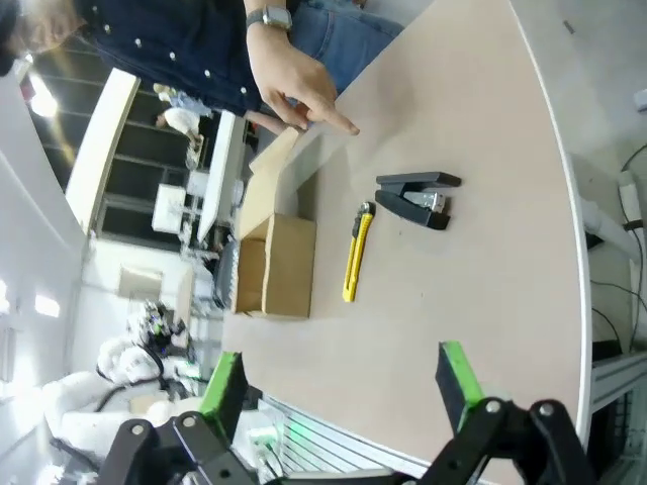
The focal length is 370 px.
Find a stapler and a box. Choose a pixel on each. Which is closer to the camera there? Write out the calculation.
Stapler: pixel (407, 194), depth ≈ 41.3 cm
Box: pixel (273, 287), depth ≈ 61.9 cm
Compare the depths: 41.3 < 61.9
Answer: stapler
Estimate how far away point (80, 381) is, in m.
0.942
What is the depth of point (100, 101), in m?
5.658
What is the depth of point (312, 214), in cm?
70.1
